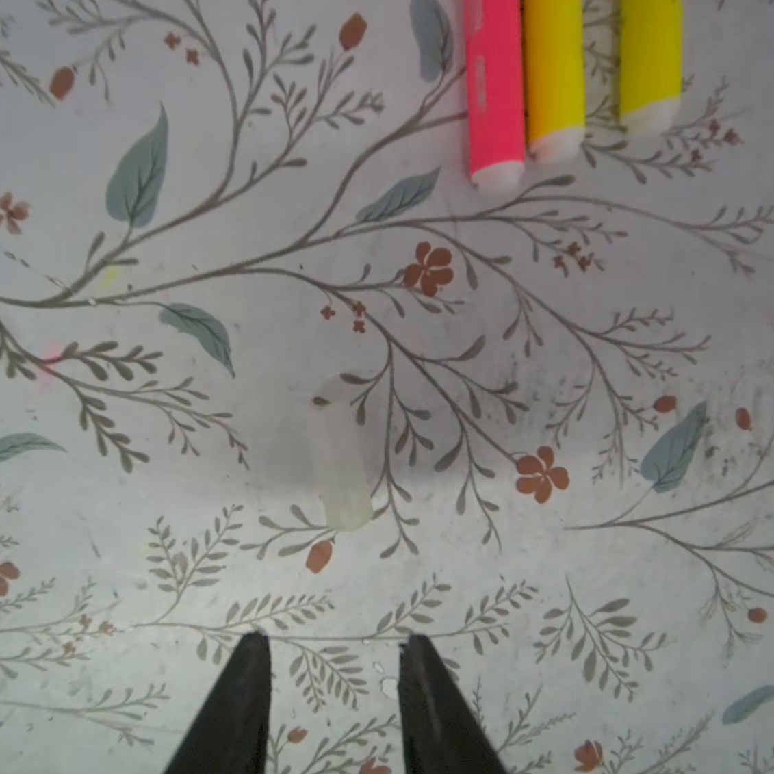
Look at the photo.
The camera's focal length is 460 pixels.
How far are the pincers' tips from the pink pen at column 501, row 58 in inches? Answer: 6.0 inches
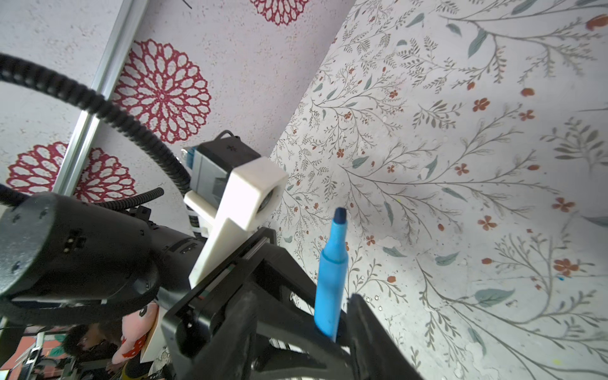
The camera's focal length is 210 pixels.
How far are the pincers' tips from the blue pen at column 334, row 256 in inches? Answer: 1.0 inches
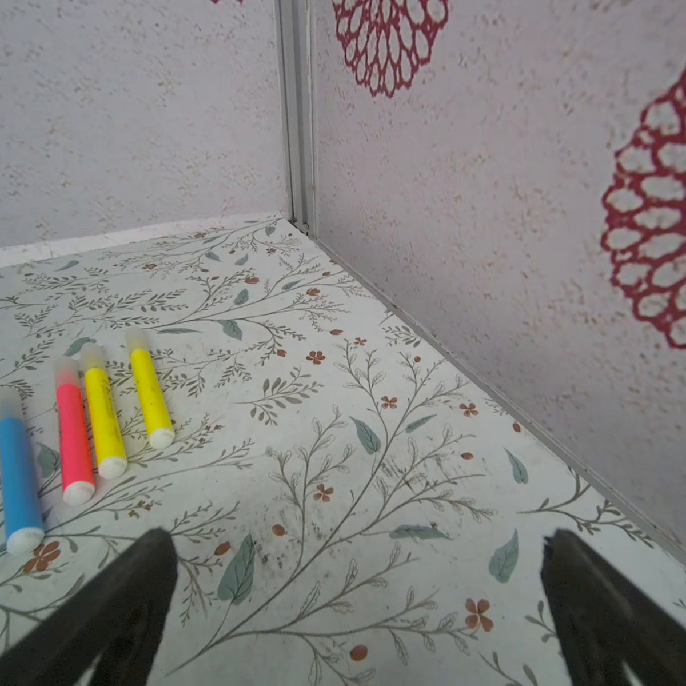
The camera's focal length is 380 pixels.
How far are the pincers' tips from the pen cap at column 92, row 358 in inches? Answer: 12.7 inches
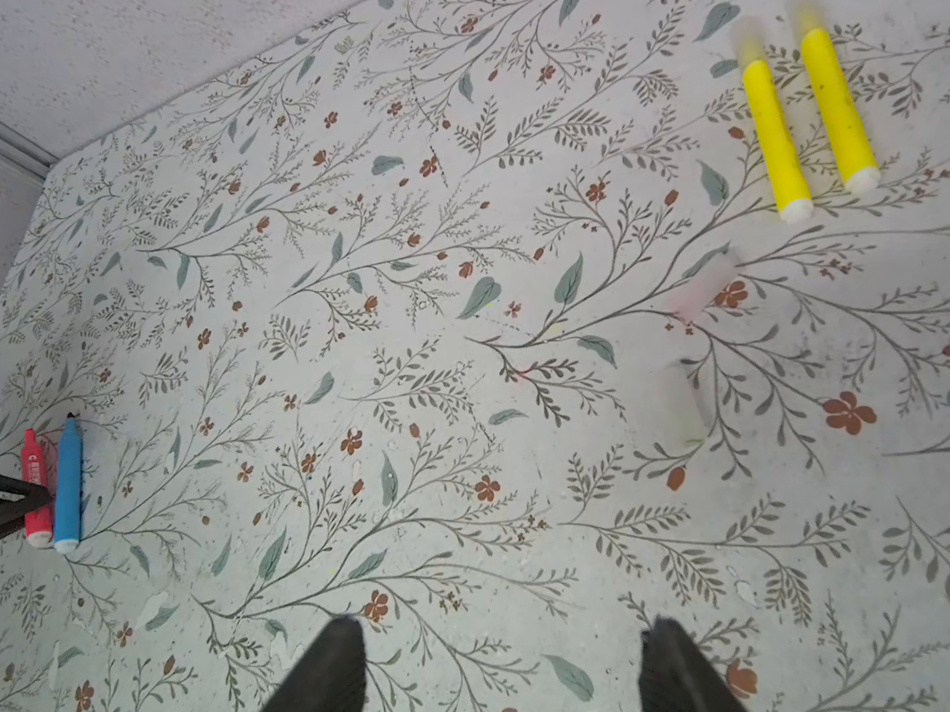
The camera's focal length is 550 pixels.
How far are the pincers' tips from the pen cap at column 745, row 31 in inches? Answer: 14.0 inches
